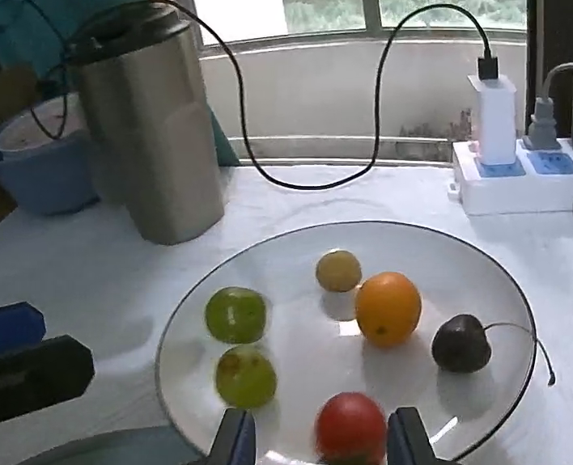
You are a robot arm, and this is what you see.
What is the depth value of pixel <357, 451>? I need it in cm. 16.9 cm.
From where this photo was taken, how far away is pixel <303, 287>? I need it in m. 0.288 m.
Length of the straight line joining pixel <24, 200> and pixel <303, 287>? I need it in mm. 292 mm.
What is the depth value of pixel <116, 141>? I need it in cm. 32.3 cm.
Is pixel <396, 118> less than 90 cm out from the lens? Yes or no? No.
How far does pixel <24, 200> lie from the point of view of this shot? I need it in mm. 417 mm.
